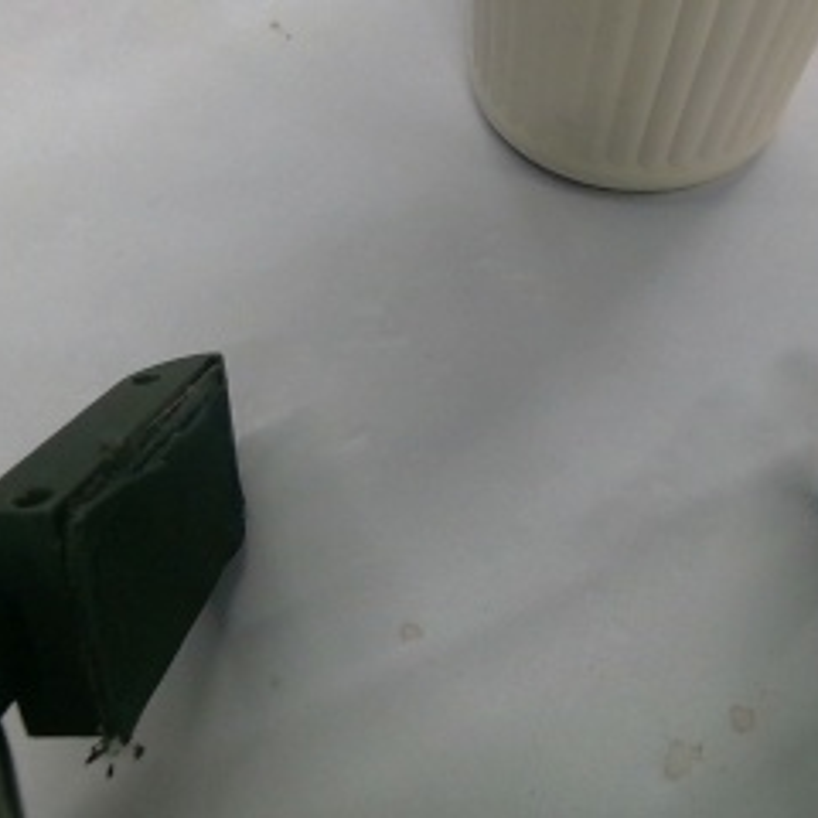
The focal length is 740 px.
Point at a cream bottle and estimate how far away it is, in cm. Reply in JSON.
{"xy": [652, 86], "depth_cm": 10.7}
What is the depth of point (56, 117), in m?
0.13
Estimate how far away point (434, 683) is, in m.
0.09
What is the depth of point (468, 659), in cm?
9.5
